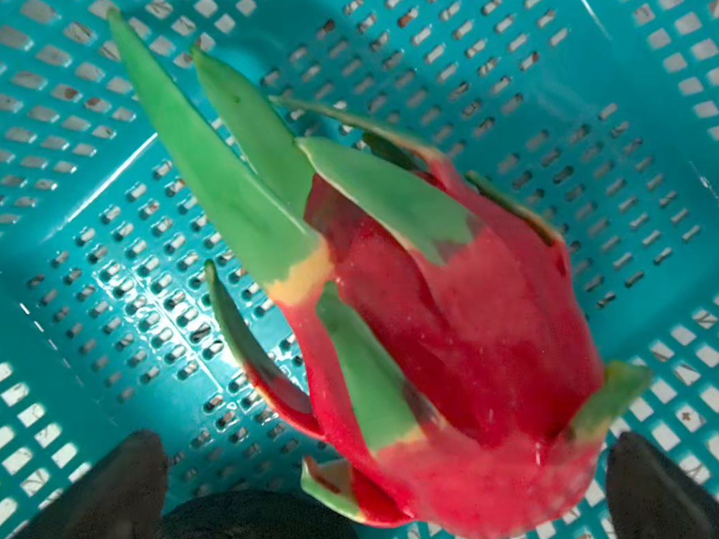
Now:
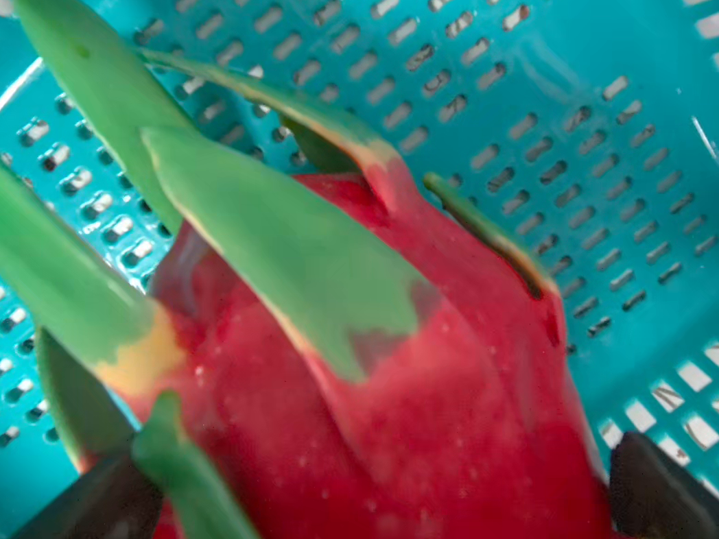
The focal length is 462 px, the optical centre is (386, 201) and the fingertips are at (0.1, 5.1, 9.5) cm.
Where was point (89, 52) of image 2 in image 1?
[239, 98]
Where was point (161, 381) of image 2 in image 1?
[316, 287]
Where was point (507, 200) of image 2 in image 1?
[527, 196]
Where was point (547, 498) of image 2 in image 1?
[559, 357]
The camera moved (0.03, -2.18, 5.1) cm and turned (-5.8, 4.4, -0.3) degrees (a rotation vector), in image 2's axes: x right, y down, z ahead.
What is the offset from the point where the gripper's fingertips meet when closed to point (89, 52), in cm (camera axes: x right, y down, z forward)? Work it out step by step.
In image 1: (239, 98)
Lens distortion: small
With the camera's turn undone = (239, 98) rotated by (5.8, -4.4, 0.3) degrees = (195, 43)
Disparity in x = 195 - 89 = 106 px
Pixels from centre = 195 - 386 = -191 px
Depth = (focal length * move right - pixels from centre * move ahead) / disparity = (462 * 0.03 - (-191) * 5.1) / 106 = (13.86 - (-974.1)) / 106 = 987.96 / 106 = 9.3 cm
Right of the camera: about -6.0 cm
Down from the camera: about -2.8 cm
From the fingertips = (right, down, depth) - fingertips = (-6.0, -2.8, 9.3) - (0.1, 5.1, 9.5) = (-6.1, -7.9, -0.2) cm
Would the fingertips close on that exact spot? no
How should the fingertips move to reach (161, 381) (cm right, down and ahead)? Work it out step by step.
In image 1: (316, 287)
Lens distortion: small
With the camera's turn undone = (316, 287) rotated by (5.8, -4.4, 0.3) degrees = (280, 240)
Disparity in y = 240 - 381 = -141 px
Pixels from centre = 240 - 201 = 39 px
Depth = (focal length * move down - pixels from centre * move ahead) / disparity = (462 * (-2.18) - 39 * 5.1) / (-141) = (-1007.16 - 198.9) / (-141) = -1206.06 / (-141) = 8.6 cm
Right of the camera: about -4.2 cm
Down from the camera: about 3.1 cm
From the fingertips = (right, down, depth) - fingertips = (-4.2, 3.1, 8.6) - (0.1, 5.1, 9.5) = (-4.3, -2.0, -0.9) cm
Would the fingertips close on that exact spot? no
